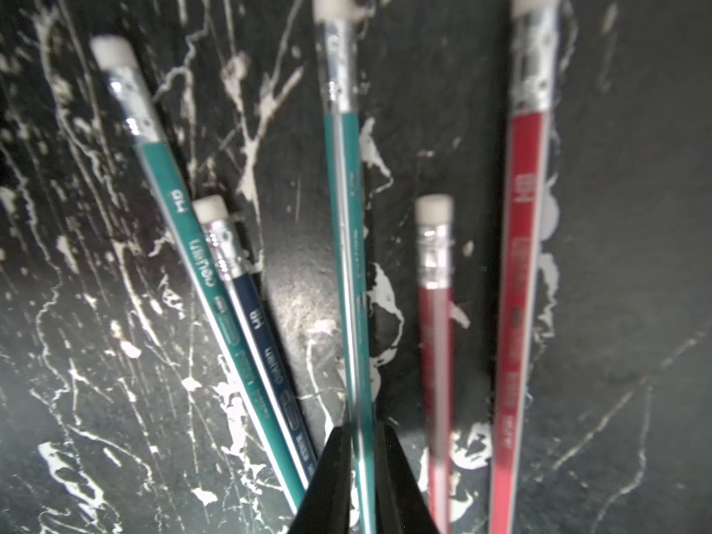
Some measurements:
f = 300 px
How much distance separates the camera from the spot at 82,489? Measure in centimeters. Number only.
Answer: 14.9
How far from the camera would you say the spot at 126,192 is? Measure in centimeters. Number only.
Answer: 8.3
How far does the camera sit from the spot at 633,413? Measure in centimeters. Number only.
Answer: 8.0
Camera-to-spot at 230,340 range? Measure in centimeters. Number only.
Answer: 8.8
How far is the spot at 230,340 located from the spot at 608,386? Measure in centimeters. Number only.
Answer: 10.6
Say the depth of the spot at 606,379. Measure in centimeters. Number only.
Answer: 7.8
quick q: the spot at 479,163 under 5 centimeters from the cam?
Answer: Nope.
